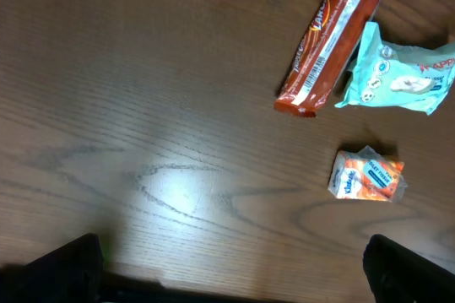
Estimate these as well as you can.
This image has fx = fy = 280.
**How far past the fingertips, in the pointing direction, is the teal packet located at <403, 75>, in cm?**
Approximately 19.3 centimetres.

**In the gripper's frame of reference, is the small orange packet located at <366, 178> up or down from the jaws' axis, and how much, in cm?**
The up/down move of the end effector in its own frame that lines it up with the small orange packet located at <366, 178> is 9.3 centimetres down.

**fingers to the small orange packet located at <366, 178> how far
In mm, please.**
About 268 millimetres from the small orange packet located at <366, 178>.

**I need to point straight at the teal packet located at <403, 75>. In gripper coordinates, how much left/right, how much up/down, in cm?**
The in-plane displacement from the gripper axis to the teal packet located at <403, 75> amounts to 16.2 centimetres to the right and 2.5 centimetres up.

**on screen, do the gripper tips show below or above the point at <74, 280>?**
In the picture, the gripper tips are above the point at <74, 280>.

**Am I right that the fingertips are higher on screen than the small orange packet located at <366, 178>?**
No.

